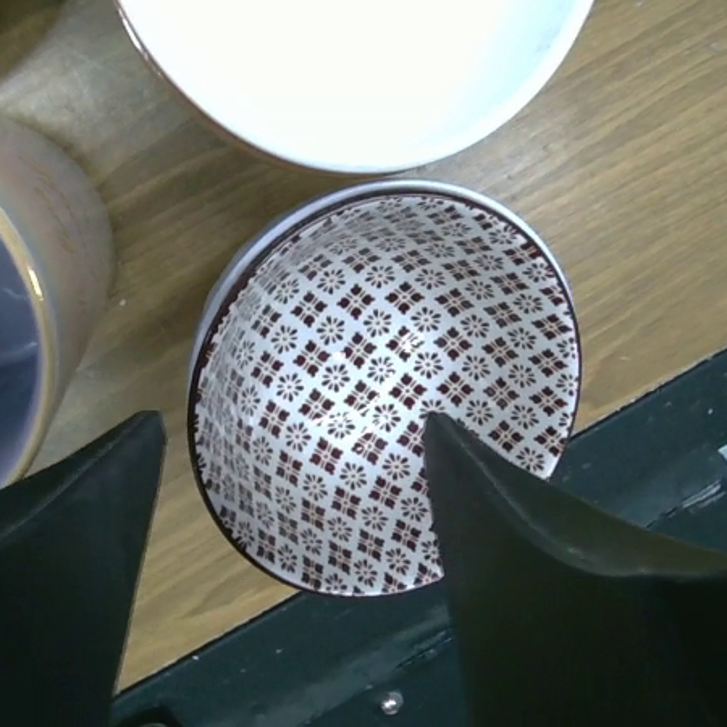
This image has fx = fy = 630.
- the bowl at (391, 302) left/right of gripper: Right
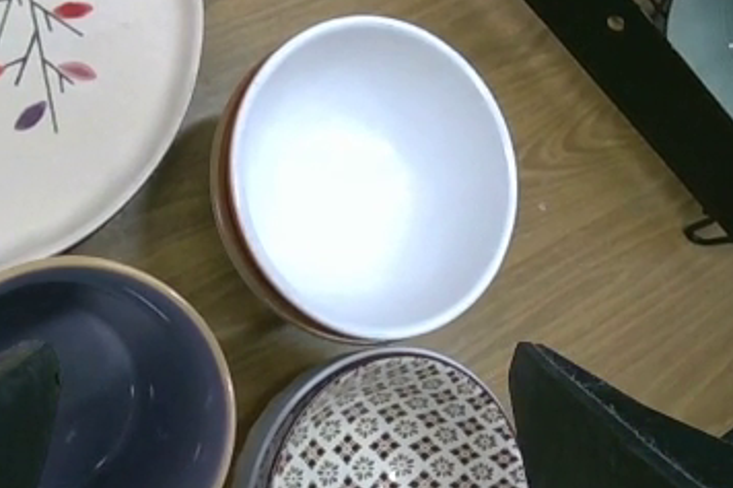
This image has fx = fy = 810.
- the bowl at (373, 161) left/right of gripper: Right
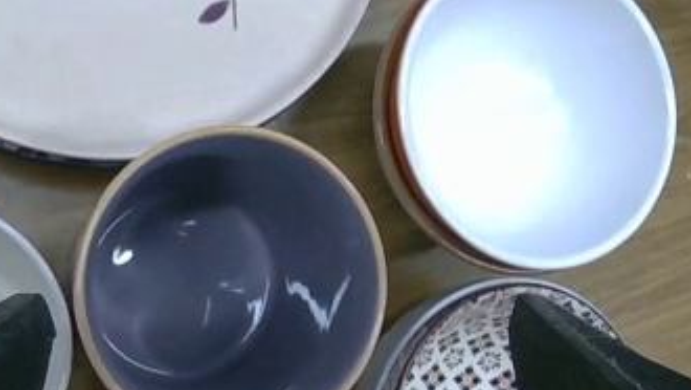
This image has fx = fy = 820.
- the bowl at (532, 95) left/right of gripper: Right
